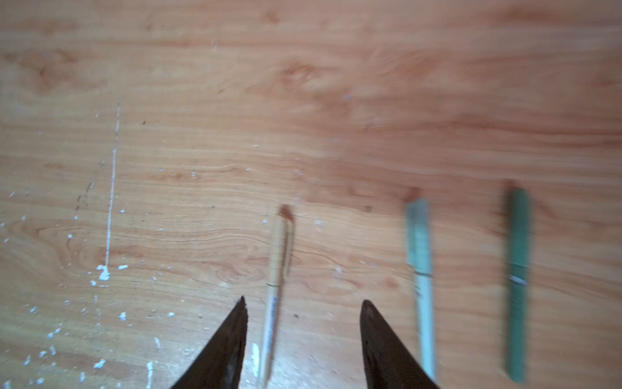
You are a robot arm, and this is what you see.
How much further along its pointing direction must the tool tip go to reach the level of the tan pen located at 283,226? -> About 10.8 centimetres
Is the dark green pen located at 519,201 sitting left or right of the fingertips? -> Right
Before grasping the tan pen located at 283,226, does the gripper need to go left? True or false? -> True
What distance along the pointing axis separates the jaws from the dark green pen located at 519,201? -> About 9.3 centimetres
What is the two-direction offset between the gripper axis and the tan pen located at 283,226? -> Left by 1.7 centimetres, down by 3.5 centimetres
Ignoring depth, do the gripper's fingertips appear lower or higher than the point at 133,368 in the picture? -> Higher
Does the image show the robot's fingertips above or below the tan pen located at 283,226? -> Below
